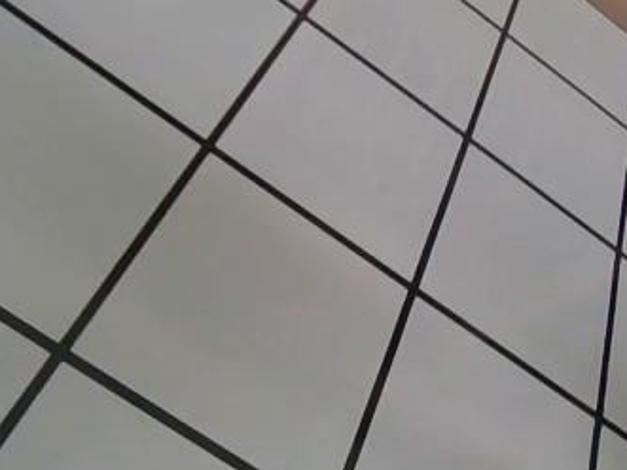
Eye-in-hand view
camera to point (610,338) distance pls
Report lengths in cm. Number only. 34.9
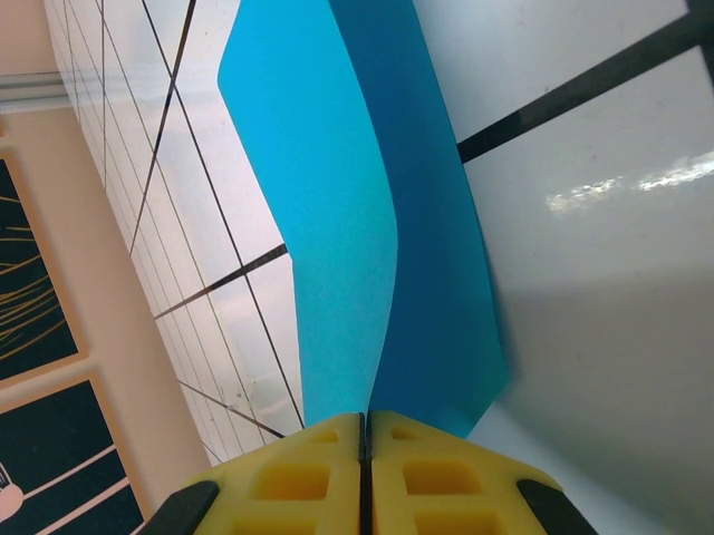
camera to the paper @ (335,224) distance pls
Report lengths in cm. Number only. 11.4
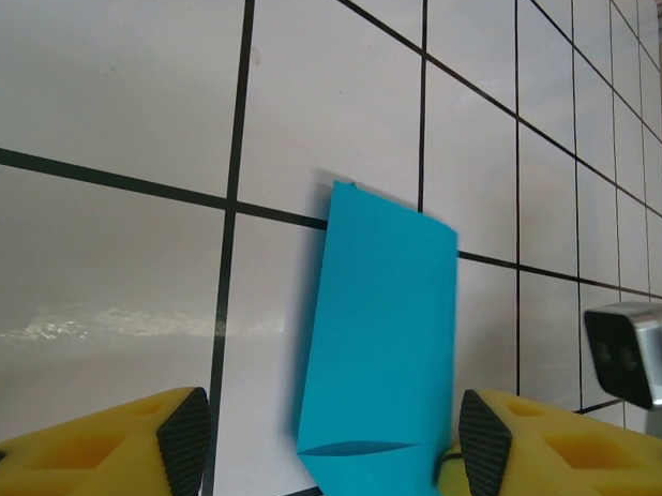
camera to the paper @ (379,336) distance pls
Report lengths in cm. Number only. 18.0
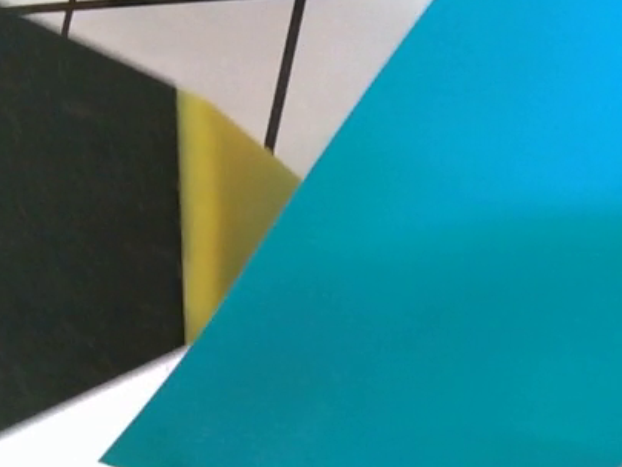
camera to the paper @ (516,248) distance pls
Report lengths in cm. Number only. 14.0
